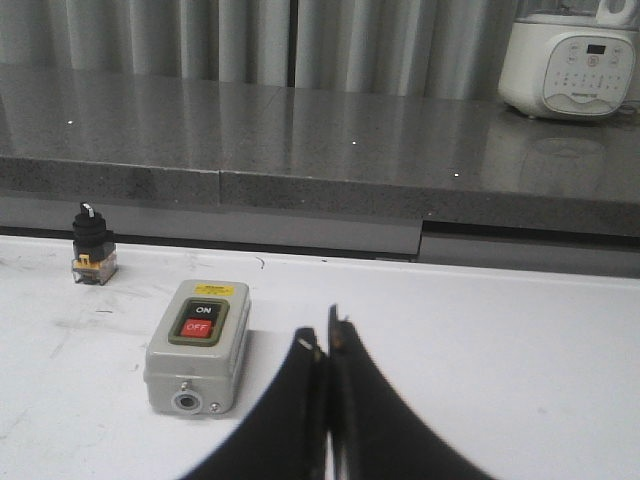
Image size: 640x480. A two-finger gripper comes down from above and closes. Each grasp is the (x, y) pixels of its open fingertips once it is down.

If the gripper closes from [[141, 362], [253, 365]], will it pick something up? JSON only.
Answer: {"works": true}

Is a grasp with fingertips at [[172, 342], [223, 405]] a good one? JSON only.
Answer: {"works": false, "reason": "finger_hits_object"}

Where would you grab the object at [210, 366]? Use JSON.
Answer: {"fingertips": [[145, 343], [263, 344]]}

